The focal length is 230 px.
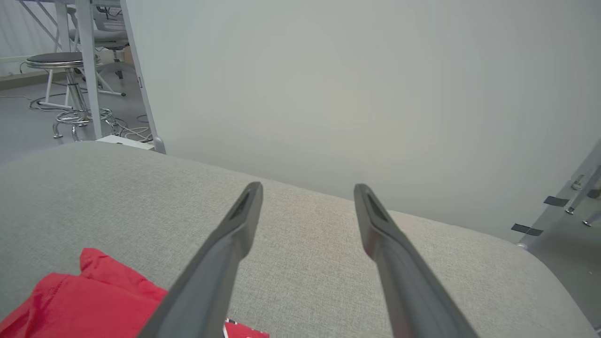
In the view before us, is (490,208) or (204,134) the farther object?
(204,134)

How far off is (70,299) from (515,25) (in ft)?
2.361

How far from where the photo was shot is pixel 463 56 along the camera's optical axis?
16.84 inches

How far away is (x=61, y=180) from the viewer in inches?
16.20

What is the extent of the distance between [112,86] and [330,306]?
2.865 meters

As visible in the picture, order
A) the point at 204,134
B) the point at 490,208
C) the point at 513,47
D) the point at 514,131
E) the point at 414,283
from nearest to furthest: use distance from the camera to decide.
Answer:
1. the point at 414,283
2. the point at 513,47
3. the point at 514,131
4. the point at 490,208
5. the point at 204,134

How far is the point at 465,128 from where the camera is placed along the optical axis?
485mm

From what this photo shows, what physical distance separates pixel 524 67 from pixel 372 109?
27.9 cm

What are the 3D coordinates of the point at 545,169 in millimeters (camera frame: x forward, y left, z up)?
(461, -514, 0)

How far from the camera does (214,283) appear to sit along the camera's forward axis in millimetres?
64

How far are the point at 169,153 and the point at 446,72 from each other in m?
0.927

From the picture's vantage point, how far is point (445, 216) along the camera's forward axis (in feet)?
1.957

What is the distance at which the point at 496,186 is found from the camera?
1.691 feet

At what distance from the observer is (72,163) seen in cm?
46.9

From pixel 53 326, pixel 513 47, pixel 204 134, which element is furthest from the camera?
pixel 204 134

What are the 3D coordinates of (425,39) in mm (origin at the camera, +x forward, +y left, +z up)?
(438, -243, 250)

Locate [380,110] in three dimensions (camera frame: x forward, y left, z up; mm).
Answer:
(532, -186, 134)

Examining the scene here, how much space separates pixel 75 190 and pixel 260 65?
0.465 meters

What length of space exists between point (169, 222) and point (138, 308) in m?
0.143

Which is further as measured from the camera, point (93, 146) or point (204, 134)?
point (204, 134)

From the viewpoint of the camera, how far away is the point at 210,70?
0.652 meters

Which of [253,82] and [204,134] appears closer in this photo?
[253,82]

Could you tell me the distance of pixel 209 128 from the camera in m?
0.760
